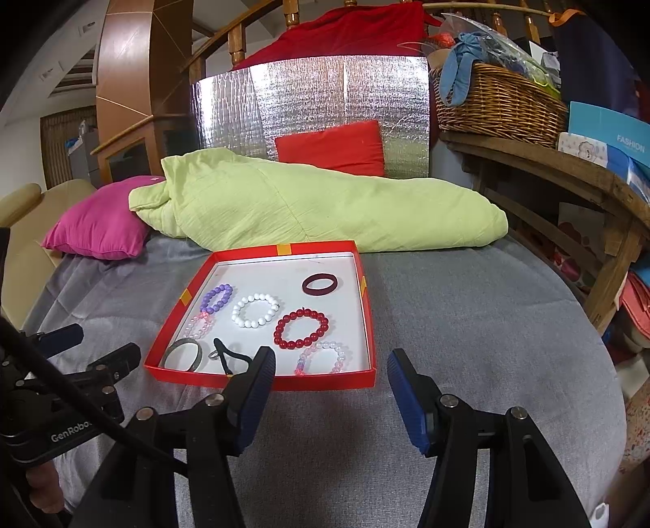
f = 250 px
Quick one: depth of the red cushion? (in cm) Round it. Return JSON.
=> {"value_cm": 84}
The spot at (255, 268) and the spot at (460, 391): distance? (in cm) Round it. Return JSON.
=> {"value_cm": 37}
At which pixel can you see the red tray, and how far away, in cm? Return JSON.
=> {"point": [325, 384], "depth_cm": 22}
How far off is the spot at (366, 358) from whoever took this picture? (in cm) Round it. Return JSON.
=> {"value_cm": 26}
Is the distance from the camera to the spot at (358, 359) smaller than the distance from the camera to the wicker basket? Return JSON.
=> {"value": true}
